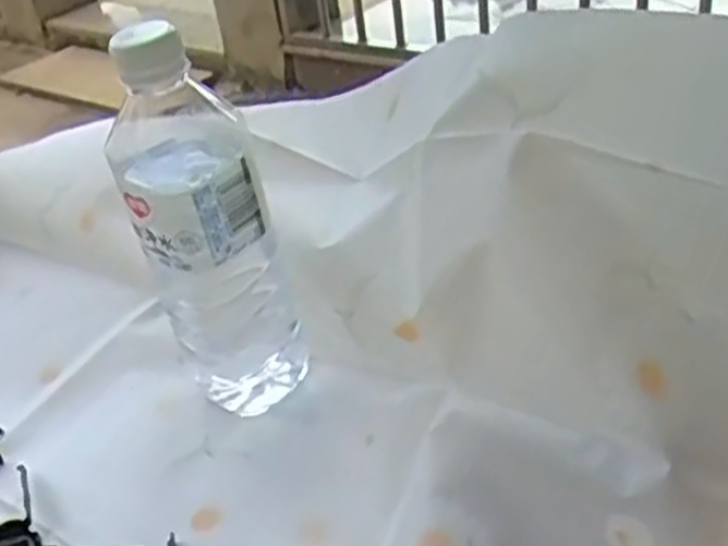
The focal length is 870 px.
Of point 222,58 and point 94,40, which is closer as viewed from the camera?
point 222,58

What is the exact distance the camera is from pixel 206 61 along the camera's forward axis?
8.243 feet

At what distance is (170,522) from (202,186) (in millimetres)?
166

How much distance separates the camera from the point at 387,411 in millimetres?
437

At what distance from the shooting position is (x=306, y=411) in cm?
47.3

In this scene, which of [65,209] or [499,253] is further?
[65,209]

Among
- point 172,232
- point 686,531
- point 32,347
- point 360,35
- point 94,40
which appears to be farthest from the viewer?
point 94,40

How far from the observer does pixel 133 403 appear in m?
0.500

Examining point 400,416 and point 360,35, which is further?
point 360,35

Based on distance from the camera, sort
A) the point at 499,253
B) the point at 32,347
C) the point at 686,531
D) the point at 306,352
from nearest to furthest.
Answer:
the point at 686,531
the point at 499,253
the point at 306,352
the point at 32,347

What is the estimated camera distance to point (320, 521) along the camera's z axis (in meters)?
0.411

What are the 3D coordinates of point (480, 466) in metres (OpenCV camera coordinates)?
(0.051, 0.085, 0.377)

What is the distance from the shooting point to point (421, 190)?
0.403m

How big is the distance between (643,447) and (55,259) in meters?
0.455

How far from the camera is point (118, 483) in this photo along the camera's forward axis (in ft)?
1.486

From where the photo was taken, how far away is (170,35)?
389 millimetres

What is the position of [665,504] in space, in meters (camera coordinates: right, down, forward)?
(0.115, 0.088, 0.329)

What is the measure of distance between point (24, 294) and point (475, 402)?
0.363 m

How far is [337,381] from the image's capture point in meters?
0.481

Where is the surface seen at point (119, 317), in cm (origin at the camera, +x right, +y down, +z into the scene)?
(-15.9, 2.9, 56.5)

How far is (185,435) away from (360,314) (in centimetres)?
12.1

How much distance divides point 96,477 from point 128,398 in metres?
0.059

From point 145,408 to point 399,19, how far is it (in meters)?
1.722
